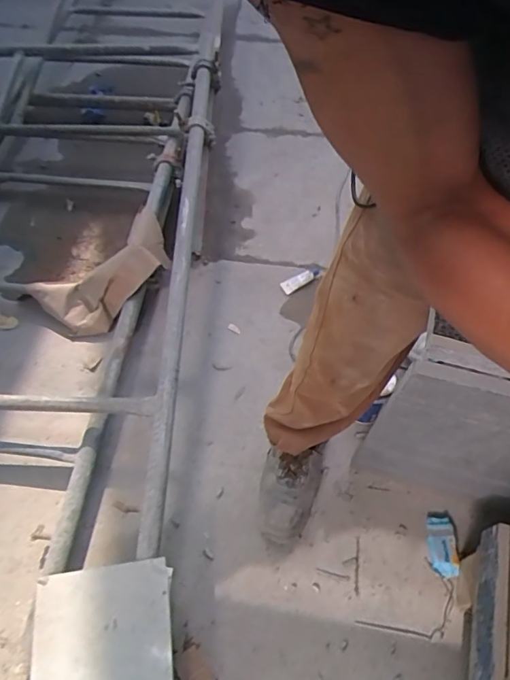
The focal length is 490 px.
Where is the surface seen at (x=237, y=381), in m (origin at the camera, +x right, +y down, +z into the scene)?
(-0.042, 0.099, 1.184)

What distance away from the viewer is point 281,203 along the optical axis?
1.44m

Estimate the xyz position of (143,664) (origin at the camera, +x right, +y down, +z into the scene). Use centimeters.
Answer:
(-18.1, 52.8, 80.1)

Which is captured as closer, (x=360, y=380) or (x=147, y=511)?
(x=360, y=380)

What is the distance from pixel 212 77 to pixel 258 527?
1.17 meters

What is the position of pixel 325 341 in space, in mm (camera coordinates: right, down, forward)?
(97, 1, 681)

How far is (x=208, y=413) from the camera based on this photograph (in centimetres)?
115.4

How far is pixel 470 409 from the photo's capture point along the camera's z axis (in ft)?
1.89

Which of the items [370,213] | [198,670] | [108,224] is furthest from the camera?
[108,224]

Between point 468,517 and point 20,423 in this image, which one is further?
point 20,423

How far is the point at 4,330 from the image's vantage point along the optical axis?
1.35m

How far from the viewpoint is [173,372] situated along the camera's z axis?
41.10 inches

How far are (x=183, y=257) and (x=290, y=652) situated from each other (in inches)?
32.79

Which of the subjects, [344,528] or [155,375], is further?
[155,375]

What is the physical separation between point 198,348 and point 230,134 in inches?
30.79

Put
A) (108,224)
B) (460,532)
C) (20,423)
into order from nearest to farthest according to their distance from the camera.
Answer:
(460,532) < (20,423) < (108,224)

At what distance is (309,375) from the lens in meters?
0.77

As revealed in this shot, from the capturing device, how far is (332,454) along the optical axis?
3.575 feet

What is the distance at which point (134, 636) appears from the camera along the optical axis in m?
0.83

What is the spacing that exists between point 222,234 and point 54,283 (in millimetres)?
473

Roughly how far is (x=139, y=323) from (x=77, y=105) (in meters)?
0.76

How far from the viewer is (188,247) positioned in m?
1.16

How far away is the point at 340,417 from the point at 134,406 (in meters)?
0.44
